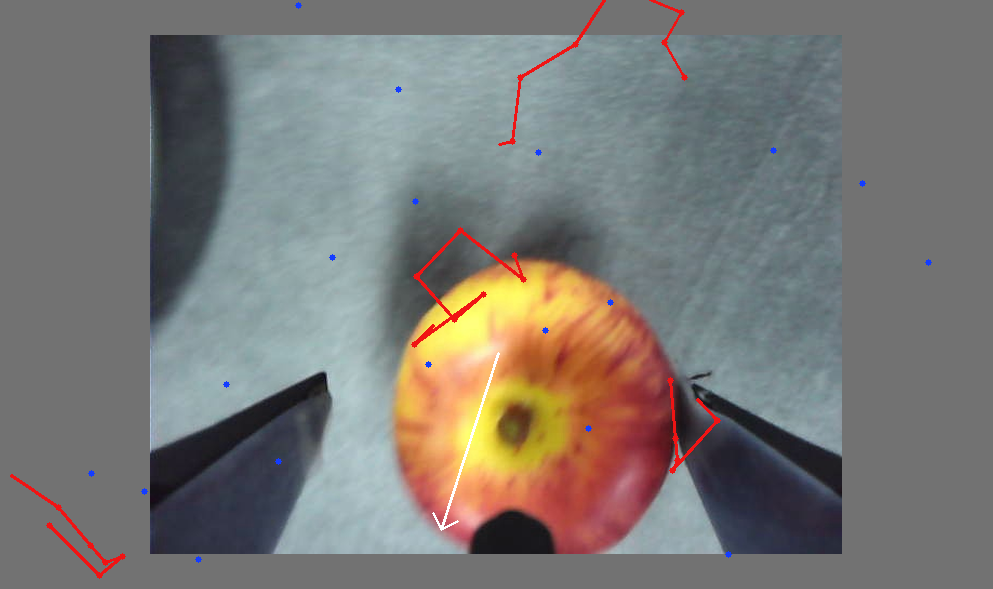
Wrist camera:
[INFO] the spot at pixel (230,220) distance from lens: 0.17m
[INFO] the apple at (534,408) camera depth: 0.11m
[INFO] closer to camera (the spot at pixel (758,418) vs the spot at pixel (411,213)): the spot at pixel (758,418)
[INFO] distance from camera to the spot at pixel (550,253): 0.17m
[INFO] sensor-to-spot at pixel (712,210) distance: 0.17m
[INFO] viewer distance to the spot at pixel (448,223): 0.17m
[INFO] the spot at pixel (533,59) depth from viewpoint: 0.17m
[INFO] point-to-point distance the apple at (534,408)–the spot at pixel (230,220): 0.13m
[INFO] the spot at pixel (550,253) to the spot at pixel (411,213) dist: 0.05m
